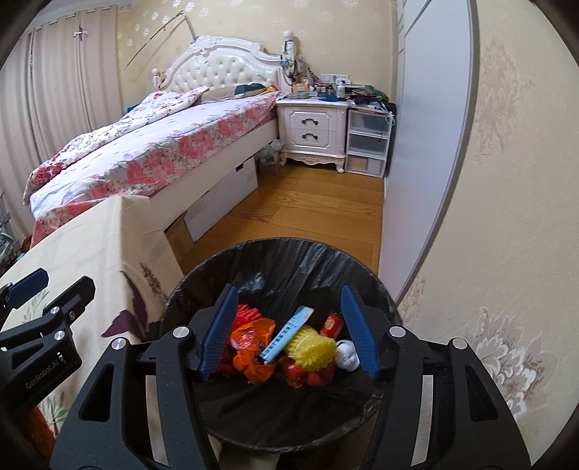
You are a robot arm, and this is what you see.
checking depth order, the point at <451, 343> or the point at <391, 153> nearer the camera? point at <451, 343>
Is the point at <250, 340> nearer the camera than the point at <442, 143> is? Write 1 for yes and 0 for no. 1
Quick one: the point at <186, 58> nearer the lens than the point at <342, 329>? Write 1 for yes and 0 for no. 0
Estimate depth: the point at <144, 90>. Use inches. No need to be exact. 84
Estimate, in the real 3D scene, the distance from the point at <186, 58> to the point at <342, 329>. Use inches. No need to be exact. 110
